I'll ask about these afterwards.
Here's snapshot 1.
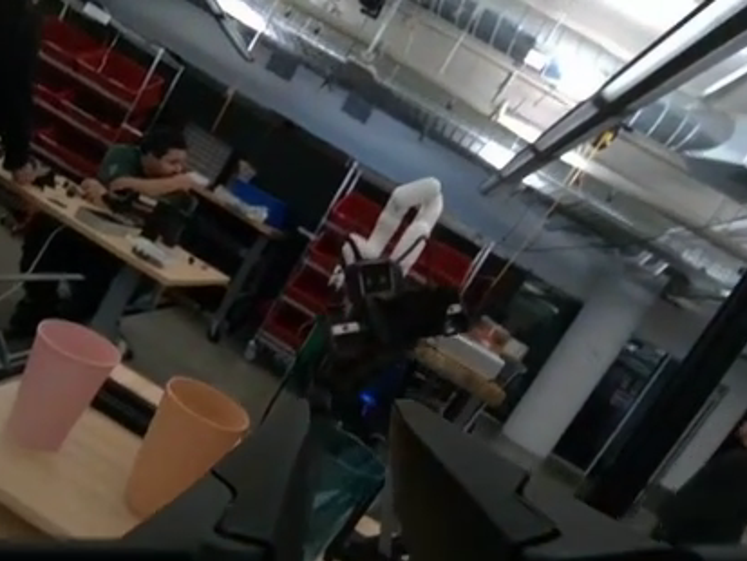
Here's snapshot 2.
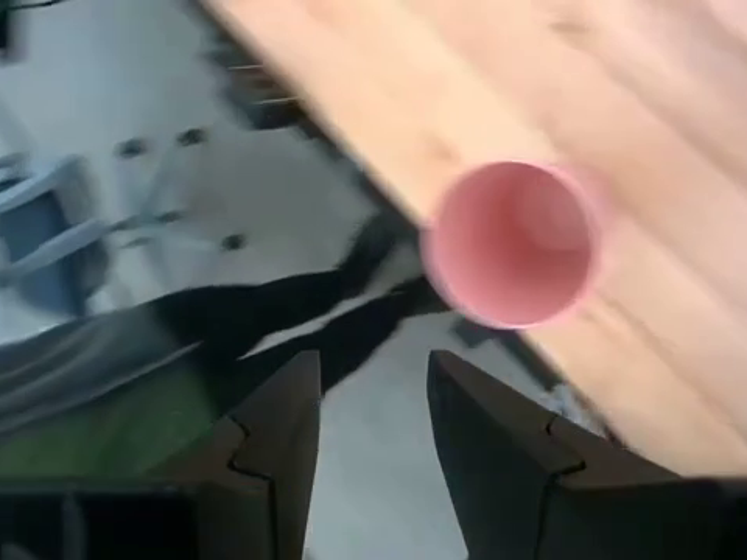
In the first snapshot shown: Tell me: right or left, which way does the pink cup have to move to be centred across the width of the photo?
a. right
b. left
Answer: a
